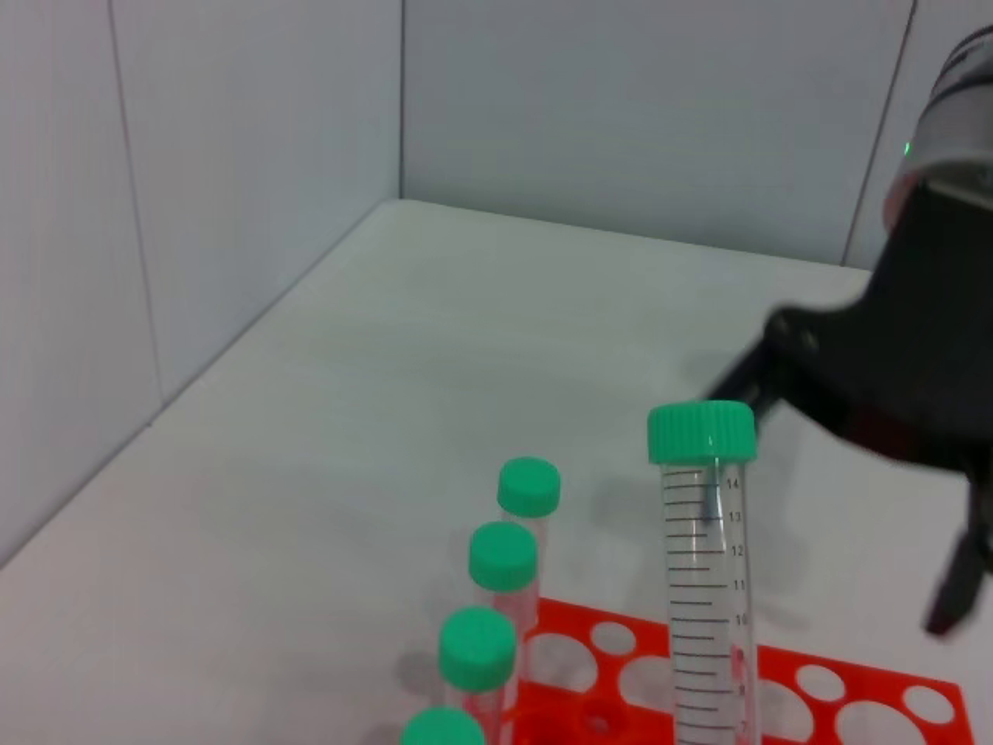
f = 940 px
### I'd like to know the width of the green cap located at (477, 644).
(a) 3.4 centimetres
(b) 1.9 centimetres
b

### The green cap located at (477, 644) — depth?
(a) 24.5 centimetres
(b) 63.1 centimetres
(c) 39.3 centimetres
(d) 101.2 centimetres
a

